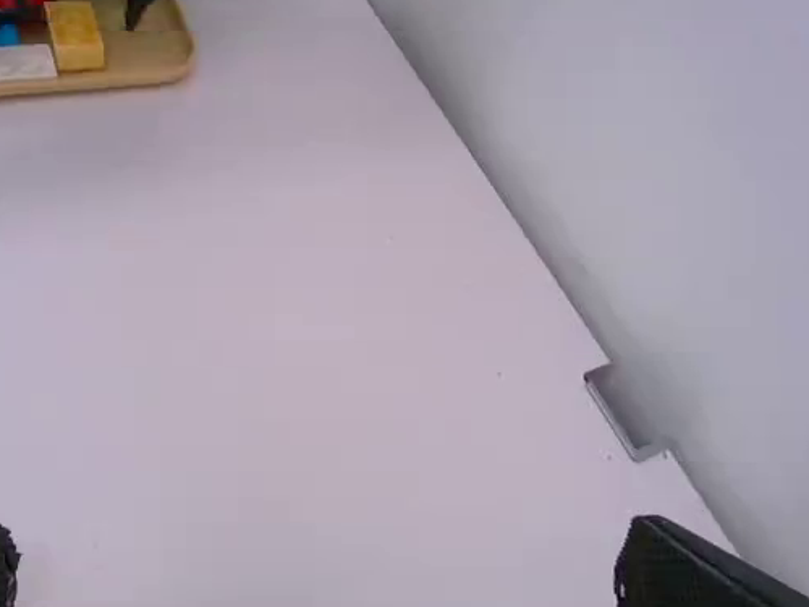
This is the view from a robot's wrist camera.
How far is the block at pixel [76, 36] beyond where the jaws currently end, along the gripper axis?
Answer:
Looks like 40.7 cm.
Which way should you move, and how far in each direction, so you point directly at the block at pixel [76, 36]?
Answer:
I'd say 16.9 cm to the left and 6.1 cm up.
